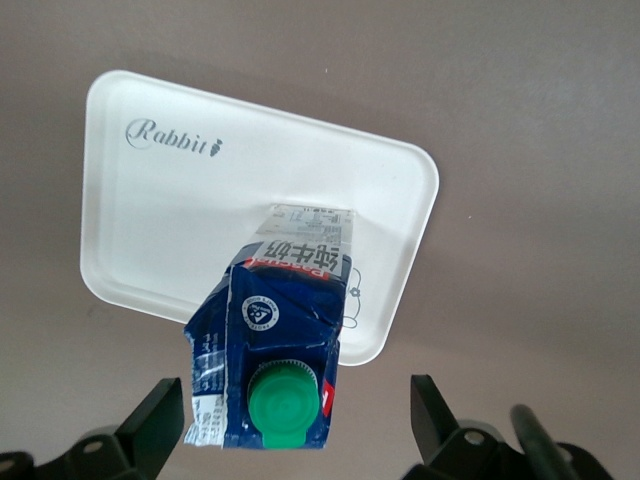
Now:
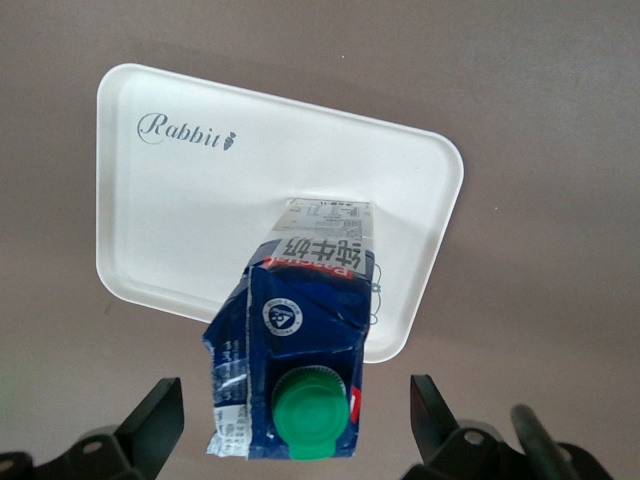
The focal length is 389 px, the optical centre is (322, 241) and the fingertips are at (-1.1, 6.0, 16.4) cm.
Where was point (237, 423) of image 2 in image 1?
[214, 412]
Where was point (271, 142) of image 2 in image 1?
[256, 150]
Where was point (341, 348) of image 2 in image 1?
[315, 344]
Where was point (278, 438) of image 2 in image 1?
[252, 427]
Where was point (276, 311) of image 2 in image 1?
[254, 307]
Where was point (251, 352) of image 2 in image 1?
[229, 344]
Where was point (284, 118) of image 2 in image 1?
[269, 127]
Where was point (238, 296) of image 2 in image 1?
[219, 292]
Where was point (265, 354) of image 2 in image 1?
[242, 347]
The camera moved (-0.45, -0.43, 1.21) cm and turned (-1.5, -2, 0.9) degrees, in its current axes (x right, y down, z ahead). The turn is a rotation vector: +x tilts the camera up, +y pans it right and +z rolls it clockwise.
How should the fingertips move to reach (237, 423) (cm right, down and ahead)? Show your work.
In image 1: (214, 412)
Lens distortion: small
Without the rotation = (214, 412) rotated by (1.5, 2, -0.9) degrees = (232, 400)
Shift in y = 400 - 423 = -23 px
Pixels from centre = 400 - 241 = 159 px
Depth = (focal length * move down - pixels from centre * move ahead) / shift = (389 * (-0.43) - 159 * 1.21) / (-23) = (-167.27 - 192.39) / (-23) = -359.66 / (-23) = 15.6 cm
Right of the camera = (x - centre x) * depth / focal length = (237 - 322) * 15.6 / 389 = -3.4 cm
Down from the camera = (y - centre y) * depth / focal length = (423 - 241) * 15.6 / 389 = 7.3 cm
Offset = (right, down, depth) - fingertips = (-3.4, 7.3, 15.6) - (-1.1, 6.0, 16.4) = (-2.3, 1.3, -0.8) cm
Between the fingers? maybe
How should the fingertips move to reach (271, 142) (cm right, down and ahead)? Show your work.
In image 1: (256, 150)
Lens distortion: small
Without the rotation = (256, 150) rotated by (1.5, 2, -0.9) degrees = (268, 141)
Shift in x = 268 - 271 = -3 px, too small to triangulate
Estimated depth ~ 32.6 cm
Right of the camera = (x - centre x) * depth / focal length = (271 - 322) * 32.6 / 389 = -4.3 cm
Down from the camera = (y - centre y) * depth / focal length = (142 - 241) * 32.6 / 389 = -8.3 cm
Offset = (right, down, depth) - fingertips = (-4.3, -8.3, 32.6) - (-1.1, 6.0, 16.4) = (-3.2, -14.3, 16.2) cm
Between the fingers? no
